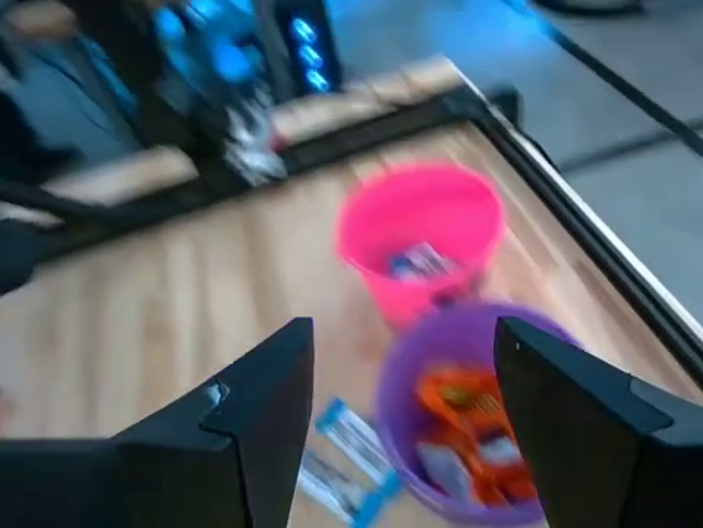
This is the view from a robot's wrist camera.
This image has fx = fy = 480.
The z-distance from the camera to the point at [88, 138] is 2.49 m.
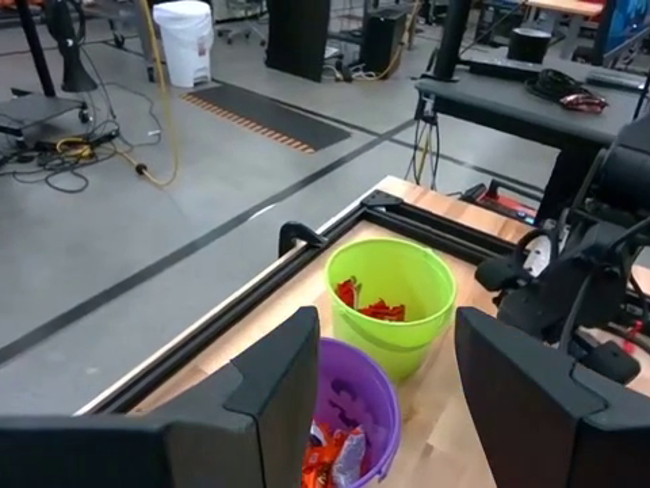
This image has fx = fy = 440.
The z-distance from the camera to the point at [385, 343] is 0.44 m.
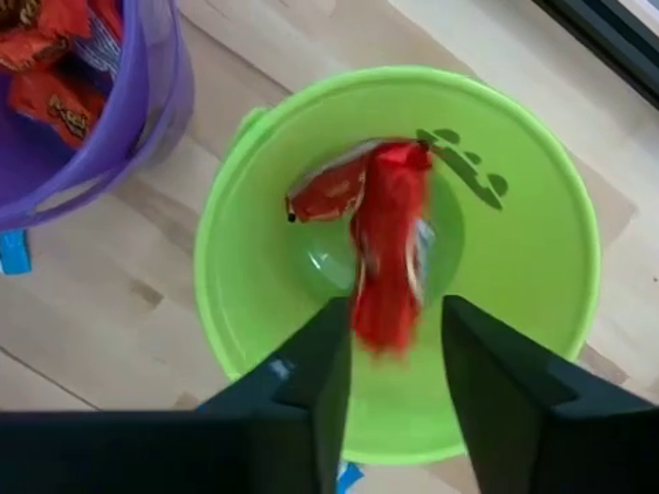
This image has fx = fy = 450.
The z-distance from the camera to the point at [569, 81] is 0.26 m.
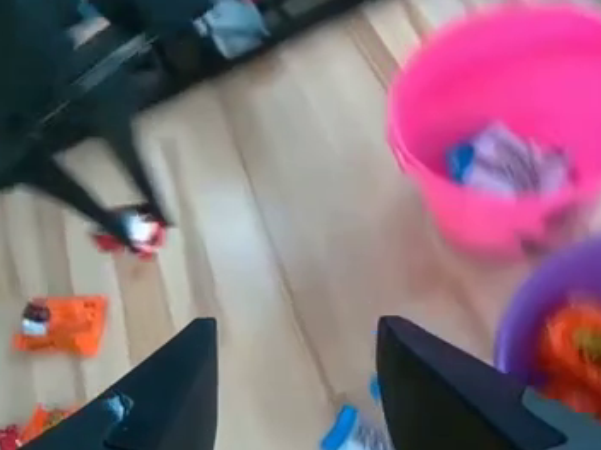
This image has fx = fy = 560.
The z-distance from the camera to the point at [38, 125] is 0.24 m.
